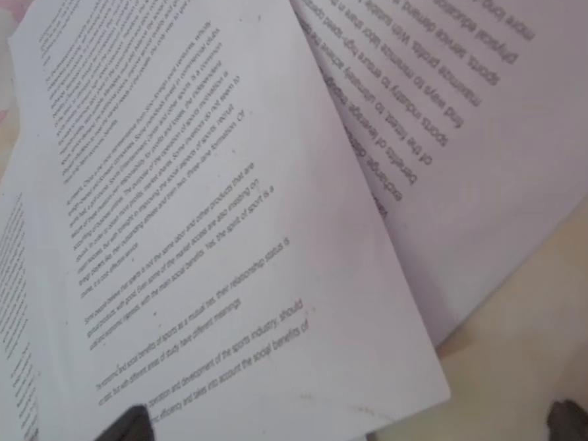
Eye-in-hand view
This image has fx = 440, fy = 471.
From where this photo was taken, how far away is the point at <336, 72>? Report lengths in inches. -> Roughly 5.5in
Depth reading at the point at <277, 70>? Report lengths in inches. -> Roughly 6.1in
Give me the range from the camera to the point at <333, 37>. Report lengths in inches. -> Roughly 5.5in
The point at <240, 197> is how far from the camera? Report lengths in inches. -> Roughly 6.6in
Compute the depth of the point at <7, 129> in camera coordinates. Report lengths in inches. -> Roughly 13.7in
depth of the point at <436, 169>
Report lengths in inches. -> Roughly 4.5in
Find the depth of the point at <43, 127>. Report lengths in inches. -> Roughly 11.4in
